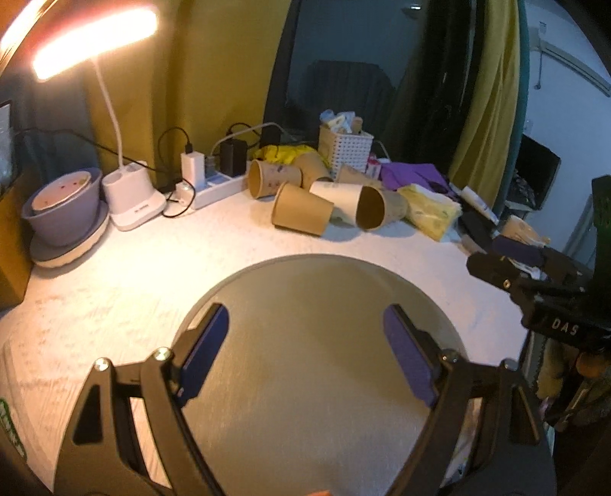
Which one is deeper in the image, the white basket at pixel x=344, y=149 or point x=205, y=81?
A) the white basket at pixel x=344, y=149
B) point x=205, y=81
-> A
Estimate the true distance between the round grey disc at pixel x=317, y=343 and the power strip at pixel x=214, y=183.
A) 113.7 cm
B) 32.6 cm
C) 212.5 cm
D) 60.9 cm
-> B
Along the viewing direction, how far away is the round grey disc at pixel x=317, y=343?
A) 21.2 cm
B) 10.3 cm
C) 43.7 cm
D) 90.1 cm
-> A
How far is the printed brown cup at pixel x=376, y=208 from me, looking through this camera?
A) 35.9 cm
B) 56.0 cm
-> A
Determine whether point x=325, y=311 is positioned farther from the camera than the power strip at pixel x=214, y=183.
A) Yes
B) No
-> B
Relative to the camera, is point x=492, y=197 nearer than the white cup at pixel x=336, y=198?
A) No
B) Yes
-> A
